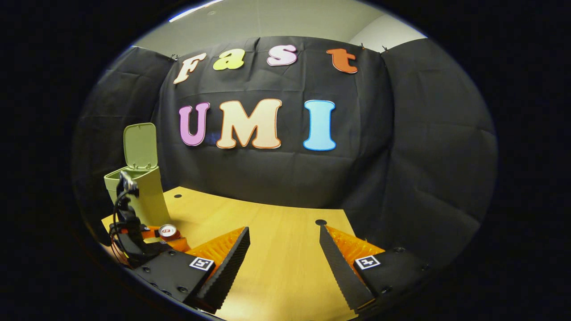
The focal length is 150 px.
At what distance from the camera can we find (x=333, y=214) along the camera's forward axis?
2.378 ft

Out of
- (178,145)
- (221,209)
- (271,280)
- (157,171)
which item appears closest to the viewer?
(271,280)

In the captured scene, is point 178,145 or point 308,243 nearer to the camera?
point 308,243

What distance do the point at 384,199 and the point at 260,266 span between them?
82.8 centimetres

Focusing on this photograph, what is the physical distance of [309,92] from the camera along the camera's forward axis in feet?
2.13

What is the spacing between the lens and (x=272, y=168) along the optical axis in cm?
75.7

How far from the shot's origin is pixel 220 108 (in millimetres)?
720

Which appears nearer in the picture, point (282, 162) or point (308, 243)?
point (308, 243)

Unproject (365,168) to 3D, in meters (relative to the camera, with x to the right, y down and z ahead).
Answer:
(0.455, -0.040, 0.723)

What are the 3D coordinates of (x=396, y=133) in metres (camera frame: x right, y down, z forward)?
(0.642, -0.264, 0.618)

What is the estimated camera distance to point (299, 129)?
0.70 meters

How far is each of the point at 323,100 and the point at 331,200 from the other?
0.61 metres

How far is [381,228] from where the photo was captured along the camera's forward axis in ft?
2.48

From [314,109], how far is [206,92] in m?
0.68

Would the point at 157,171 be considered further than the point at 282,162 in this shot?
No

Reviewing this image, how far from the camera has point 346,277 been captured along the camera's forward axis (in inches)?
2.52

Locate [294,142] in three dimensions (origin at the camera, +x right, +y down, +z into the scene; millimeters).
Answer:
(59, -179, 713)

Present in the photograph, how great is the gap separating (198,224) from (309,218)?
518 mm

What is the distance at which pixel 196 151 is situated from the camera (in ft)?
2.60

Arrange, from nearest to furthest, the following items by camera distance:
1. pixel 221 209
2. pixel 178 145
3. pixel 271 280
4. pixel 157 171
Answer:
pixel 271 280, pixel 157 171, pixel 221 209, pixel 178 145

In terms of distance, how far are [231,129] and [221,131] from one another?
0.07 m

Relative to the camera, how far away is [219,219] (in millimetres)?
601

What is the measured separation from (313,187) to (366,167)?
0.33m
